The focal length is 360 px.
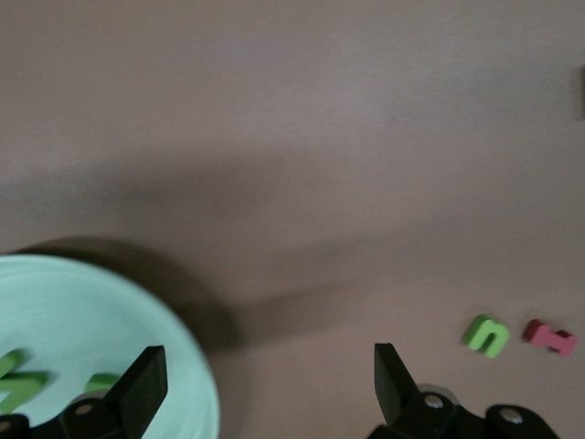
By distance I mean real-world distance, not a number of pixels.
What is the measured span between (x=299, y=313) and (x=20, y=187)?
0.181 m

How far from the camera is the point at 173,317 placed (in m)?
0.207

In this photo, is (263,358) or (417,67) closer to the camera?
(417,67)

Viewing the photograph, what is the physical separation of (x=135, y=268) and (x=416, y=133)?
0.189 m

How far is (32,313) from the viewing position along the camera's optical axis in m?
0.210

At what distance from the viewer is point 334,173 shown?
21.3 centimetres

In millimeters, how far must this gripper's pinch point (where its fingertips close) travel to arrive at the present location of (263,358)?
81

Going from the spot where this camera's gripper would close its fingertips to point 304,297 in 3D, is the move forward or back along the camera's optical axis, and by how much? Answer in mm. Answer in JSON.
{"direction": "forward", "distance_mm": 66}

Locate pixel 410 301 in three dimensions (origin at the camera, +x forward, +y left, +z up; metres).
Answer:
(0.236, -0.078, -0.054)

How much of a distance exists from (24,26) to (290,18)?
13.9cm

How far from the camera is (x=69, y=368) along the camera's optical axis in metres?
0.220

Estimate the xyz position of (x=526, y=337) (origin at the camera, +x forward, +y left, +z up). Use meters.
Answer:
(0.250, -0.166, -0.083)

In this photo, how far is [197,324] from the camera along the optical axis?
227 mm

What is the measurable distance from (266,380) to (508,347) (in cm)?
17.3

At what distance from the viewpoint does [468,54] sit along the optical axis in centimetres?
20.4

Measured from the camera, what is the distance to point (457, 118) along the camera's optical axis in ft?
0.695

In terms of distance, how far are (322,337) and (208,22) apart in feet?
0.664

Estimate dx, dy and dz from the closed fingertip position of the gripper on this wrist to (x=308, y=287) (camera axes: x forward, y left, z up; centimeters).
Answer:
(6.4, -2.0, 1.7)

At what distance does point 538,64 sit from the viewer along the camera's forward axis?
209mm

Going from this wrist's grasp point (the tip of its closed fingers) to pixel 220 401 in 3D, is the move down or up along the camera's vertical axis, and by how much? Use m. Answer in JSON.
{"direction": "down", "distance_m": 0.065}

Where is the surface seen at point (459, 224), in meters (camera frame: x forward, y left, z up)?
(0.227, -0.106, -0.002)

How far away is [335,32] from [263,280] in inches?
5.97

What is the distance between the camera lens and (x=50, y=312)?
0.210 metres

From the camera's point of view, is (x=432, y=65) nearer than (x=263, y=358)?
Yes
